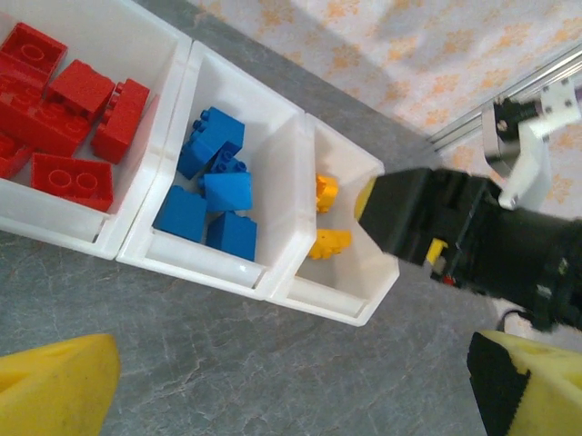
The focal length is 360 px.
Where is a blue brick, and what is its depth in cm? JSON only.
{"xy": [227, 190], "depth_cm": 29.6}
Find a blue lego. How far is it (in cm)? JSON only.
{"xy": [231, 235], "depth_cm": 29.1}
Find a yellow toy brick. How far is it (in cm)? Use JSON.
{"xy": [326, 185], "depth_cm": 39.6}
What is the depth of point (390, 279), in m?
0.340
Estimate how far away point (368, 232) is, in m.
0.240
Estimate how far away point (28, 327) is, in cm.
21.2
